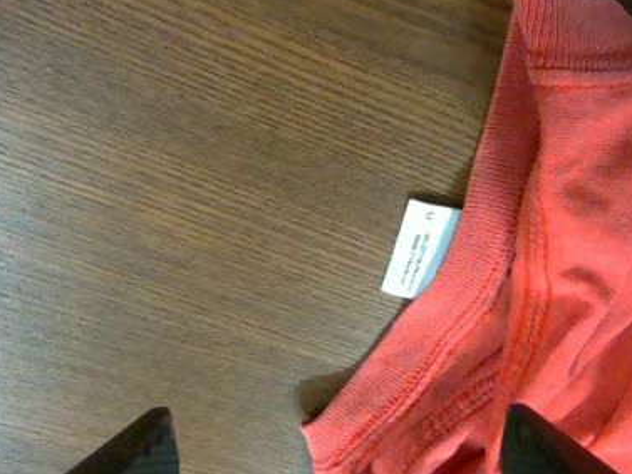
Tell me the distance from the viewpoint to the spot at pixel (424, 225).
Around 169 mm
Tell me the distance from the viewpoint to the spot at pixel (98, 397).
Around 198 mm
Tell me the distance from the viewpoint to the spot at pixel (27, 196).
Around 168 mm
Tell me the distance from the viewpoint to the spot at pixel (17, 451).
Around 209 mm
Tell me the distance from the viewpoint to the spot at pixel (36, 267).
Around 178 mm
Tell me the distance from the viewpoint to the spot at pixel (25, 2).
Around 147 mm
